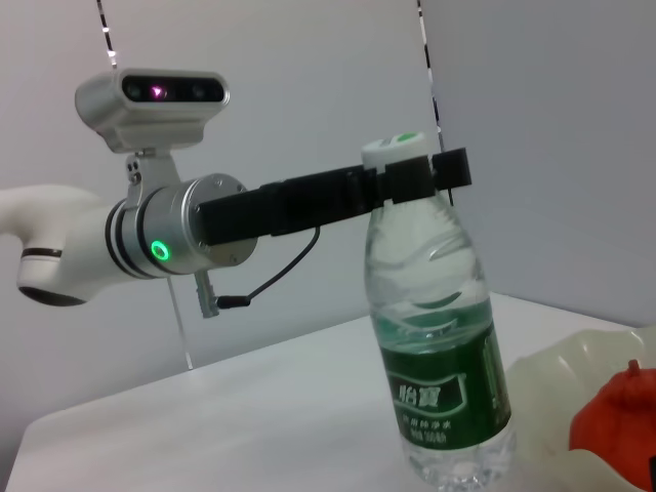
Operator: Of point (402, 359) and point (586, 146), which one is farther from the camera?
Robot: Point (586, 146).
Operator: So how far away from us is point (517, 347) in this picture? No need to be exact.
Robot: 25 inches.
Operator: Estimate the camera's range to point (32, 345). No need to be exact.
Robot: 29 inches.
Operator: When you look at this picture and think about how far things are from the camera, which would you say is nearer, point (603, 224) or point (188, 17)?
Robot: Point (603, 224).
